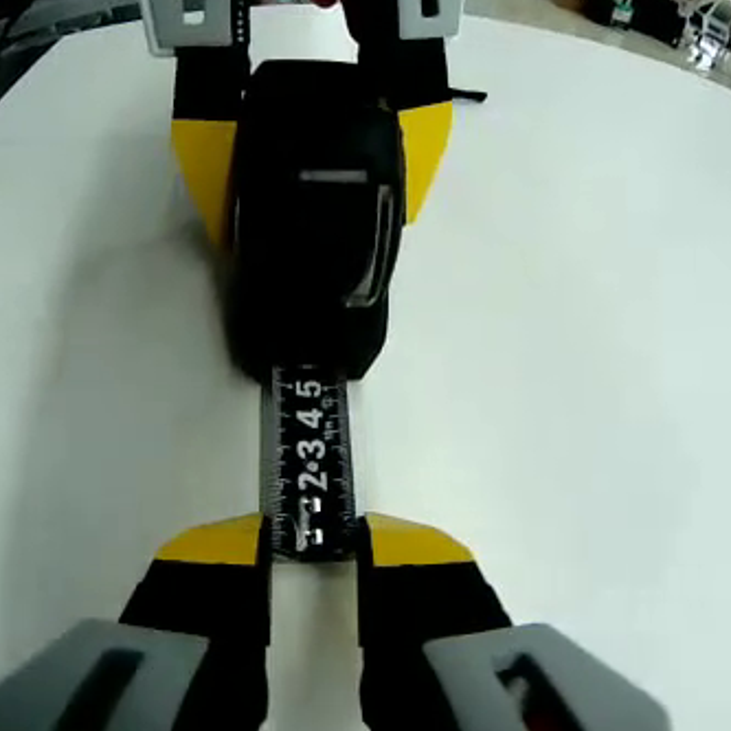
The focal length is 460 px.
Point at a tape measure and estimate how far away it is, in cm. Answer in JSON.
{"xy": [308, 490], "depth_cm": 11.8}
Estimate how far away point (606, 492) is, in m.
0.131
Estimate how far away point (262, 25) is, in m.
0.387
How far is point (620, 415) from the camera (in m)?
0.149
